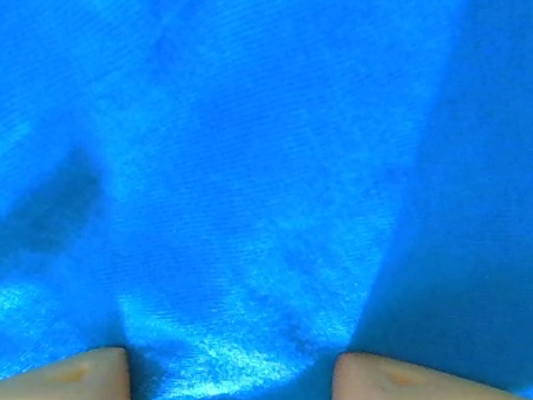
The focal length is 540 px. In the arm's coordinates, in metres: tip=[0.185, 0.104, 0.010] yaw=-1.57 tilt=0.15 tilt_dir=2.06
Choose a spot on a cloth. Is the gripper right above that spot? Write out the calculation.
Cloth: at (243, 114)
Where the gripper would land: (237, 373)
Offset right in the image ≈ 0.000 m
Offset up in the image ≈ 0.050 m
Image right, in the arm's axes = (cos(yaw), sin(yaw)) = (cos(-1.57), sin(-1.57)) = (0.001, -1.000)
Image up, in the arm's axes = (-sin(yaw), cos(yaw)) = (1.000, 0.001)
Move = offset right * image right + offset up * image up = 0.000 * (0.001, -1.000) + 0.050 * (1.000, 0.001) = (0.050, 0.000) m
Target = tip + move = (0.185, 0.104) + (0.050, 0.000) = (0.235, 0.104) m
Length of the move = sqrt(0.050^2 + 0.000^2) = 0.050 m
Lined up (within 0.02 m)? 0.050 >= 0.02, so no
